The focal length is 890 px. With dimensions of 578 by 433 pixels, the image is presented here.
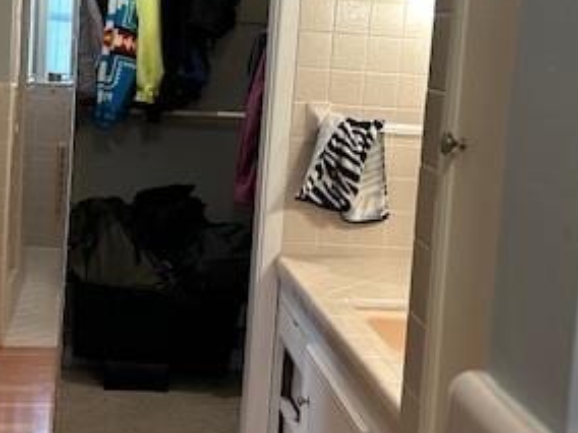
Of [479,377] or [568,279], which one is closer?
[568,279]

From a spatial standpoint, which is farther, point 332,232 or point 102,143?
point 102,143

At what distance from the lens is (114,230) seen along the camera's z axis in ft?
11.4

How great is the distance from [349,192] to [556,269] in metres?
2.00

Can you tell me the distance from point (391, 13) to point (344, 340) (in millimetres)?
1116

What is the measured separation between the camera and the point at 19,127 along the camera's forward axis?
3.78m

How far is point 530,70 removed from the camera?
572 millimetres

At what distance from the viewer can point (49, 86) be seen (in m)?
4.09

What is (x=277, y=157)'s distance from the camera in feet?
8.47

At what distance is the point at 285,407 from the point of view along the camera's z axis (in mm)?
2602

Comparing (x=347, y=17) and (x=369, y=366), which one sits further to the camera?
(x=347, y=17)

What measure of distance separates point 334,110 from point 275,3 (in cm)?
36

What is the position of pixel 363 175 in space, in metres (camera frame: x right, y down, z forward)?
(0.21, -0.12, 2.56)

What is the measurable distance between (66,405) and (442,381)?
2.51m

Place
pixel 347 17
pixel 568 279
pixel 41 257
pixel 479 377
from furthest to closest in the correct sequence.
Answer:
pixel 41 257 > pixel 347 17 > pixel 479 377 > pixel 568 279

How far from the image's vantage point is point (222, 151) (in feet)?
12.3

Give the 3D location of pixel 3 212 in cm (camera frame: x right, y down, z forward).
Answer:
(-118, -2, 364)

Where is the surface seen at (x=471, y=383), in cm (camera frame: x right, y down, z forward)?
(13, 11, 63)

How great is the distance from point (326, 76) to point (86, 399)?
1621mm

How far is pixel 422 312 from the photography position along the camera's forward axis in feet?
3.82

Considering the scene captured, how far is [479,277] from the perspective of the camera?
0.98 meters

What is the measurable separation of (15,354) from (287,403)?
1.57m

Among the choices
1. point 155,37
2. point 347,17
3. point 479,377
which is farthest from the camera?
point 155,37
